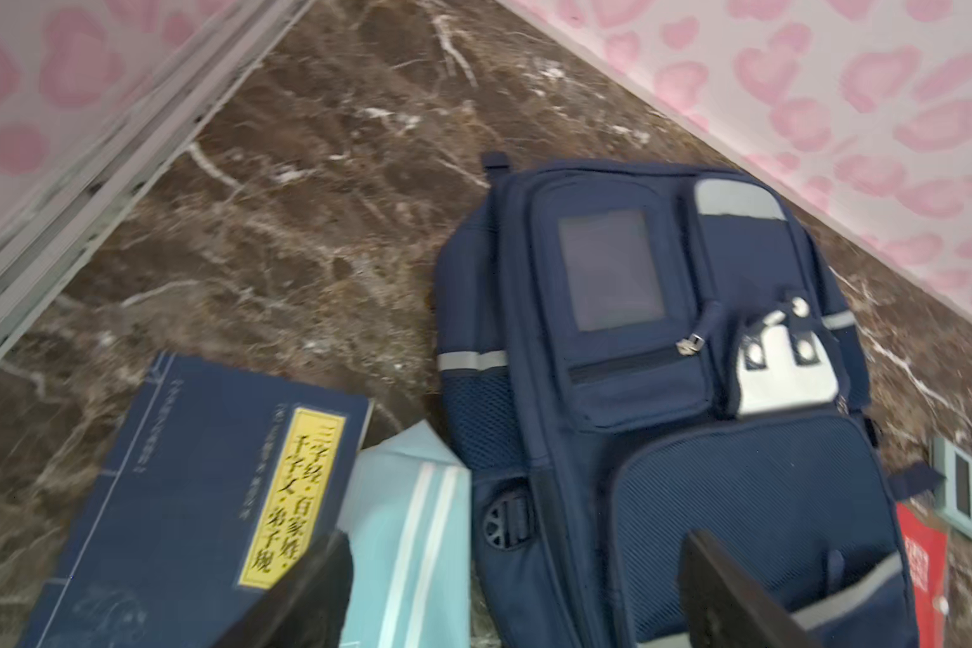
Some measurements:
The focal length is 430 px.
how far is the dark-blue book seen at (181,492) in front of gripper along the direction its pointing
A) 4.3 centimetres
B) 10.8 centimetres
C) 2.8 centimetres
D) 6.8 centimetres
B)
is the gripper right of the dark-blue book seen at (181,492)
A) Yes
B) No
A)
